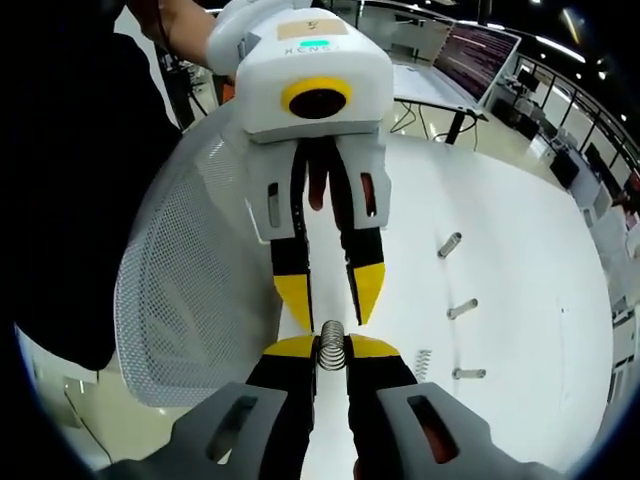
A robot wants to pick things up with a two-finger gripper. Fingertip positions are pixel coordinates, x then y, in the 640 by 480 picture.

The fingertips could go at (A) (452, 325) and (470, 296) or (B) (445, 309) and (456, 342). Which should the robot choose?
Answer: A

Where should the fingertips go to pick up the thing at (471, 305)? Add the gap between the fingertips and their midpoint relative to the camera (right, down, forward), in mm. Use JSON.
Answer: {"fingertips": [[455, 294], [467, 325]], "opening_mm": 46, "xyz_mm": [173, 85, 227]}

